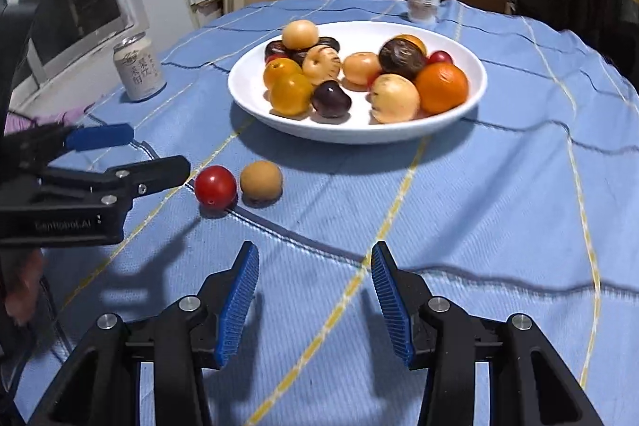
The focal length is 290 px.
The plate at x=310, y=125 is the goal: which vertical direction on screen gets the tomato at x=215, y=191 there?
up
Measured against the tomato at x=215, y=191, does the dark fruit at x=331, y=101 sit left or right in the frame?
right
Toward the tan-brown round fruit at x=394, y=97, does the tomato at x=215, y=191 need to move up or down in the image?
up
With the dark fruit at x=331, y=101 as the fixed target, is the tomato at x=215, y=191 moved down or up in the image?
up
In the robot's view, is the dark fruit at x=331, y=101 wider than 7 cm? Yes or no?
no
